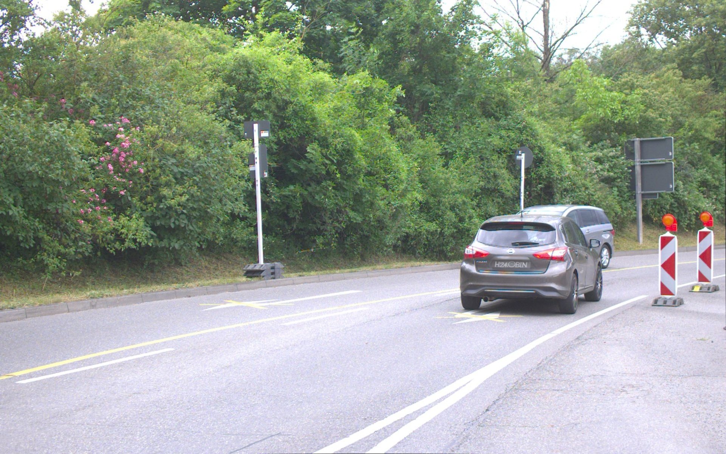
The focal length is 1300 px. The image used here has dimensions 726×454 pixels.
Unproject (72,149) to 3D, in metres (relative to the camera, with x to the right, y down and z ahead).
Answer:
(-4.58, -1.15, 20.59)

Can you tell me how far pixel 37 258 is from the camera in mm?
22787

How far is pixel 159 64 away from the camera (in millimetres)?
25128

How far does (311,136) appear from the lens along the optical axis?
27.6 m

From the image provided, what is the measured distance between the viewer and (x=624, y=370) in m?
13.2

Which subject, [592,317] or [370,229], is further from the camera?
[370,229]

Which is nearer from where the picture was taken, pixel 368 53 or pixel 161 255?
pixel 161 255

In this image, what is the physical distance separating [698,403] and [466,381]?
2.22 m

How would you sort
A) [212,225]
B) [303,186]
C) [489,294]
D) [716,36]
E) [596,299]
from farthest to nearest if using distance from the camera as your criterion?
[716,36], [303,186], [212,225], [596,299], [489,294]

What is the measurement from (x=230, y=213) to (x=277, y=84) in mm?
3865

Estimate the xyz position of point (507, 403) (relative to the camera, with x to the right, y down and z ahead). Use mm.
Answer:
(1242, 1529, 10985)

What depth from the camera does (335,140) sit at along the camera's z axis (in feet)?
91.6

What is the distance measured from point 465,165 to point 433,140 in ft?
7.40

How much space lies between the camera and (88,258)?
2213 cm

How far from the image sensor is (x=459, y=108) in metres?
36.6

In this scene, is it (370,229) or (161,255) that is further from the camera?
(370,229)

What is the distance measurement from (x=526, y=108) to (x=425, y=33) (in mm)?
4527

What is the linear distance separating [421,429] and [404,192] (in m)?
22.2

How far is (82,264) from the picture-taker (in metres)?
23.4

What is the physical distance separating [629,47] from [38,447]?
4541 cm

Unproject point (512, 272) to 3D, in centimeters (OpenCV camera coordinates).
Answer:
(226, 74, 1930)

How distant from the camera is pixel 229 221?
2396cm

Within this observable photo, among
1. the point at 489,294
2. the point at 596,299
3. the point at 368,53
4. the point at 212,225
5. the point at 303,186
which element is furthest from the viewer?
the point at 368,53
